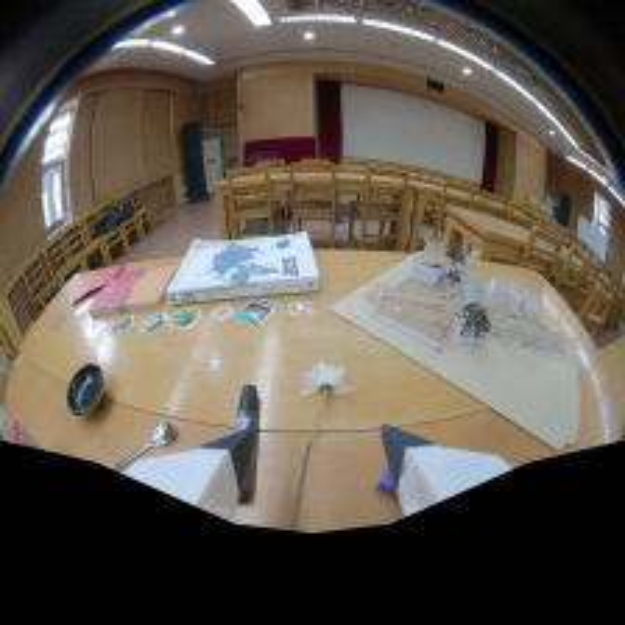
front-most of pixel 350,244, the dark marker at 246,414: the dark marker at 246,414
more distant: pixel 431,439 or pixel 232,461: pixel 431,439
pixel 283,369 range from camera: 0.302 metres
closest between pixel 394,283 and pixel 163,219: pixel 394,283
distance from camera to pixel 456,344: 0.328 metres
straight-line distance pixel 350,244 to the dark marker at 246,414: 2.513 metres
